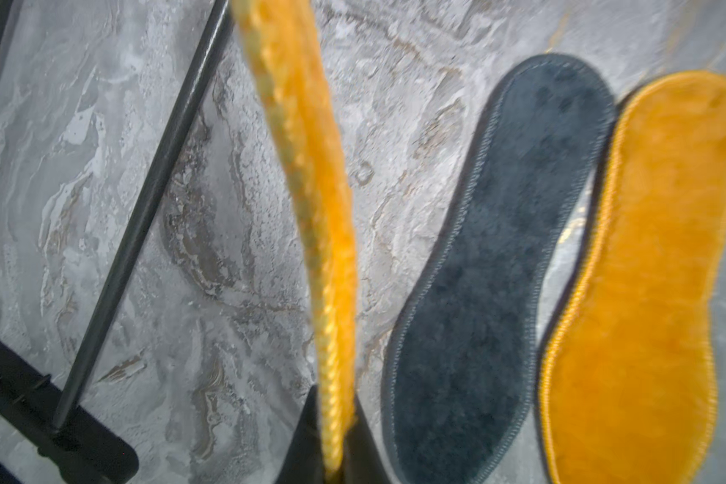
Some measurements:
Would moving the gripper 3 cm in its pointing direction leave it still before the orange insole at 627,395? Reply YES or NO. YES
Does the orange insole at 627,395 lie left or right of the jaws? right
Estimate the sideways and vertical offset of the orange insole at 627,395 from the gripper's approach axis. right: 16.1 cm, down: 5.4 cm
